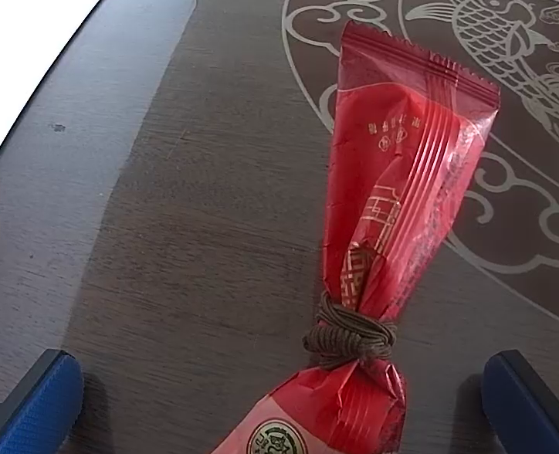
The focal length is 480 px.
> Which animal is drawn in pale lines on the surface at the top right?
Fish
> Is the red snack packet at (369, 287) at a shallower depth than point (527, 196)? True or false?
True
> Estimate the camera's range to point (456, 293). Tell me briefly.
In camera coordinates, point (456, 293) has a depth of 0.130 meters.
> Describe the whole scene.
A shiny red packet with gold markings lies on a dark wood-grain surface, cinched in by a brown cord or band. Pale line art of a fish and swirling clouds decorates the surface at the upper right. Two blue gripper tips show at the lower left and right edges.
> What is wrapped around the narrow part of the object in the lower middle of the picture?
A brown cord or elastic band
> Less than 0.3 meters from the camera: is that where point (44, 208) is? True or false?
True
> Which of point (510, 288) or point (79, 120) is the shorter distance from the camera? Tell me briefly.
Of point (510, 288) and point (79, 120), the shallower in depth is point (510, 288).
